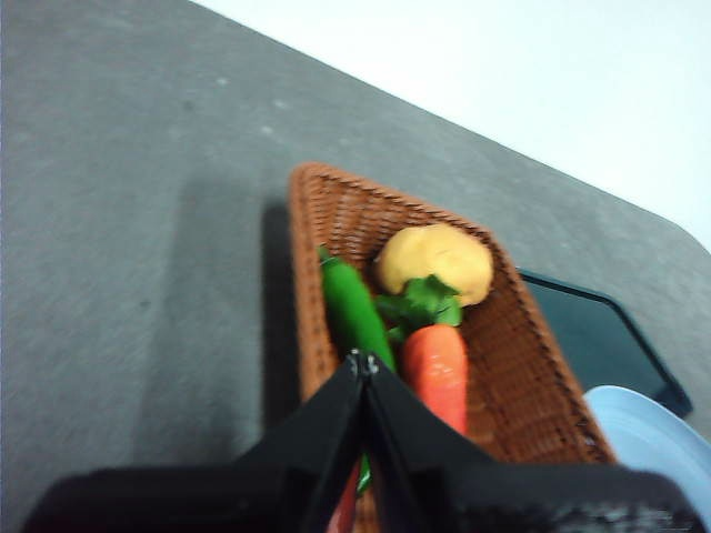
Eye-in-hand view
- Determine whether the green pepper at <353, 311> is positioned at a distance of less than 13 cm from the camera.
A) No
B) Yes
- A)
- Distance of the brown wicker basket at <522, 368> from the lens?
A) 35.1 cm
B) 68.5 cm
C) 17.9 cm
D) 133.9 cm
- A)
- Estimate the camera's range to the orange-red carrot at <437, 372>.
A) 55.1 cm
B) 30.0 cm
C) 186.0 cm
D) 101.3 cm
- B)
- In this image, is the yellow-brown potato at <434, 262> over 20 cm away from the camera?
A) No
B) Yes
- B)
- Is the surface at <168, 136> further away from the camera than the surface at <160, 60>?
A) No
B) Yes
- A)
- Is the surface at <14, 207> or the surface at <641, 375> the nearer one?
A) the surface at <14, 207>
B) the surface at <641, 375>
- A)
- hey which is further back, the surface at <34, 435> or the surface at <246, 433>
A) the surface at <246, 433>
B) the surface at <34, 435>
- A)
